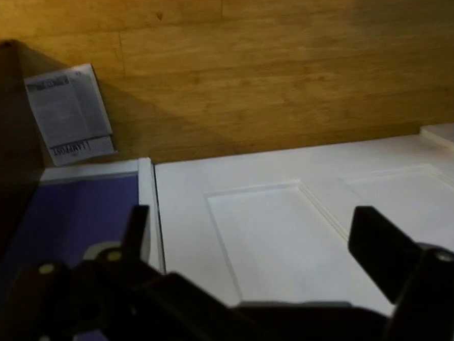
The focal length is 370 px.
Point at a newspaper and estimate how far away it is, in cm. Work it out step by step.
Location: (65, 100)
Opposite edges: (58, 70), (81, 159)
Span in pixels = sqrt((81 - 58)^2 + (159 - 70)^2) = 92 px
Real span ≈ 27.6 cm
Depth = focal length * real span / span in pixels = 370 * 27.6 / 92 = 111.0 cm
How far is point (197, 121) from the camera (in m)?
1.173
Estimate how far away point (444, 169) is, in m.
1.041
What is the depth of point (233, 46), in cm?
108.2
